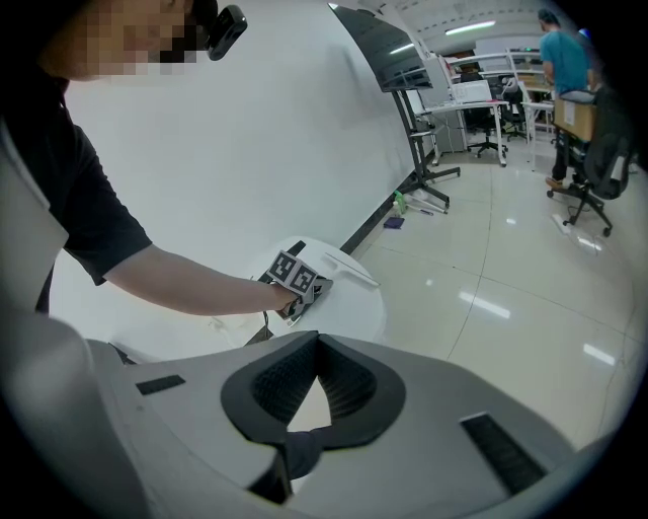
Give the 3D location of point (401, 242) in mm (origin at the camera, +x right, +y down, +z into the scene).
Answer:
(602, -120, 1104)

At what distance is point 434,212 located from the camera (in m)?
1.133

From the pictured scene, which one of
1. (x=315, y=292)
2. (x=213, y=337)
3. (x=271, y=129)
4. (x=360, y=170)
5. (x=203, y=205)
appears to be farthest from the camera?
(x=360, y=170)

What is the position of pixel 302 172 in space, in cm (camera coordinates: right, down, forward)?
(-12.8, -51.7, 85.1)

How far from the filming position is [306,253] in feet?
2.163

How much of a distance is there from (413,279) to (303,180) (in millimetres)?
905

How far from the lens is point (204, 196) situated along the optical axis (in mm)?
591

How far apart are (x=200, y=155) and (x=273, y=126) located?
1.369 feet

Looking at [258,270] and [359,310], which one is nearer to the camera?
[359,310]

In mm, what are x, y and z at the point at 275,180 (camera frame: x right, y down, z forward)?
(-264, -430, 777)

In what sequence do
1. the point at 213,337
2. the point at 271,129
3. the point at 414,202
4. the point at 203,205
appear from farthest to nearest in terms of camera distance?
the point at 414,202 → the point at 213,337 → the point at 271,129 → the point at 203,205

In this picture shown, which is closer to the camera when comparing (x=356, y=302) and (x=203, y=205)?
(x=356, y=302)

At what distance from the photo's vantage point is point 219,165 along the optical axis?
58.9cm

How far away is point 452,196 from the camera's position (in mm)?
1149

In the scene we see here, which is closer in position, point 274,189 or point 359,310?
point 359,310

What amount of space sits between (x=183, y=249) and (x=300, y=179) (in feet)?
2.421

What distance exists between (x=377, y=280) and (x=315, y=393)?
2.538ft

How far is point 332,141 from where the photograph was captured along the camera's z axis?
2.962ft

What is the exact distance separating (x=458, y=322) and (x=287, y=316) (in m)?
0.785

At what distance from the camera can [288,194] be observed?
839 mm

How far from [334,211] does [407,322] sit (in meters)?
0.843

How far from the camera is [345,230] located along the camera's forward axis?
1172 millimetres

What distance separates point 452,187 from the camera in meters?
1.230
